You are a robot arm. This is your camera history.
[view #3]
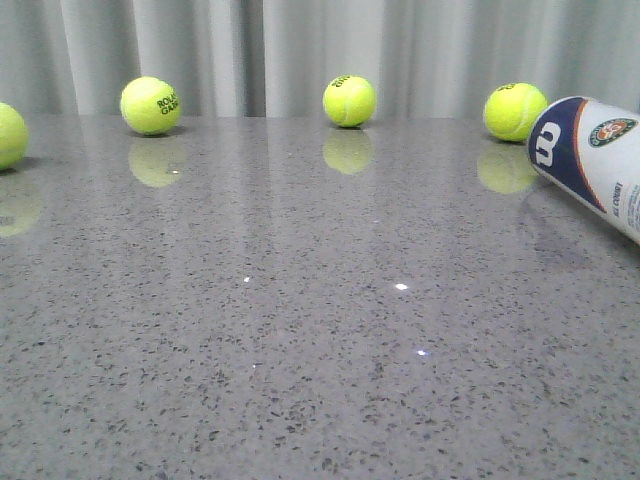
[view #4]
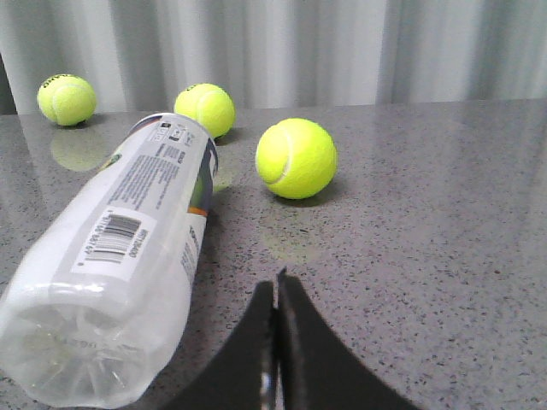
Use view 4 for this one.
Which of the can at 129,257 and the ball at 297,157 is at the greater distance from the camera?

The ball.

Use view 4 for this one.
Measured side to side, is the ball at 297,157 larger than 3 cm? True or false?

True.

